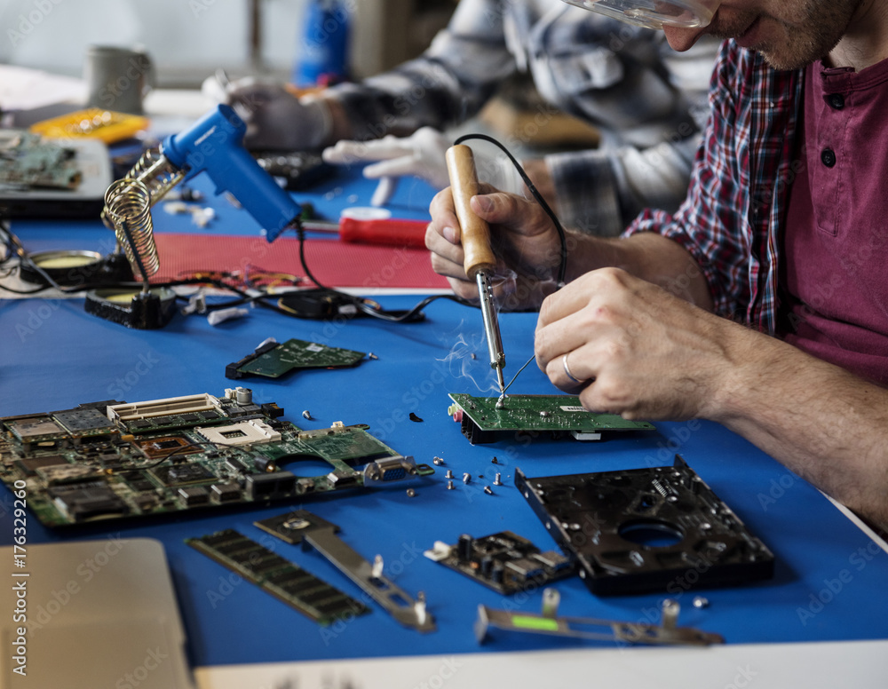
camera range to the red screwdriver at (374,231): 1.3 metres
